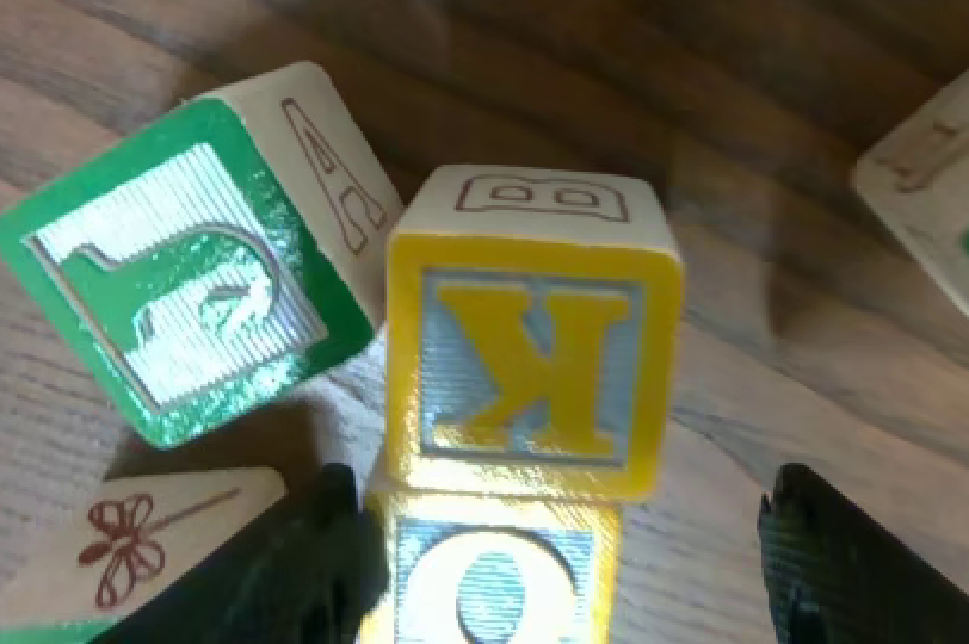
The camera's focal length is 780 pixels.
Prompt: Ignore everything else; how wide is the yellow-faced wooden cube near column 533, row 256?
Response: ~29 mm

Prompt: Report the depth value at the yellow-faced wooden cube near column 533, row 256.
Response: ~78 mm

